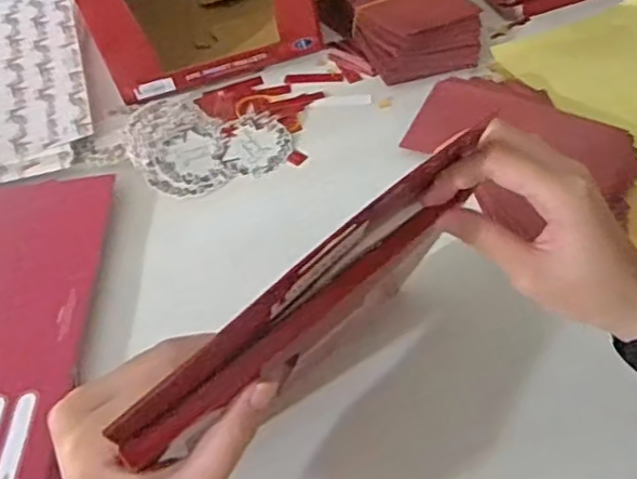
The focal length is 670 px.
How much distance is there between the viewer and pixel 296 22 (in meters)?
0.636

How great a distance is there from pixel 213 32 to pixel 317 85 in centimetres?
15.6

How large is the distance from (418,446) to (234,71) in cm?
39.1

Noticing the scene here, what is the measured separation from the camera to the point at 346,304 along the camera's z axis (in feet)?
1.038

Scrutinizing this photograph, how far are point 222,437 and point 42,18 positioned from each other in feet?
2.017

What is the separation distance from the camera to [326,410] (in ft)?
1.532

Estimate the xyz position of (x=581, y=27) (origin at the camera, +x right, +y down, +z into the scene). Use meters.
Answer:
(0.273, -0.220, 0.650)

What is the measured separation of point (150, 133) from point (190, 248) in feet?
0.433

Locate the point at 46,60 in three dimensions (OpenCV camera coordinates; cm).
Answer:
(-27.3, -18.4, 69.8)

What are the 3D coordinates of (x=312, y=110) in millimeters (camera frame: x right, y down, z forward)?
(-5, -124, 634)

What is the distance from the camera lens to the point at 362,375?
477 millimetres

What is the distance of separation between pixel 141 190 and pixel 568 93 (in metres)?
0.394

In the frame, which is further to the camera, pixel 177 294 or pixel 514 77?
pixel 514 77

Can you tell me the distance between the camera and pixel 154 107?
0.643m

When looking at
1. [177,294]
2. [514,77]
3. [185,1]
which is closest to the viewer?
[177,294]

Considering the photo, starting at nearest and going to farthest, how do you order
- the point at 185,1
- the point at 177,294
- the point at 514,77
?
the point at 177,294, the point at 514,77, the point at 185,1

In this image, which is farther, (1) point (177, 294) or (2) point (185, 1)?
(2) point (185, 1)

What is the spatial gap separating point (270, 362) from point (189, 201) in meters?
0.304

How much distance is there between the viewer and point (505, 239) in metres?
0.312

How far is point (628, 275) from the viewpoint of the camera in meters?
0.298

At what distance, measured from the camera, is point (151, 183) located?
584mm

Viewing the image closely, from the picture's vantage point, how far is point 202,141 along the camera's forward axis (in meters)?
0.610
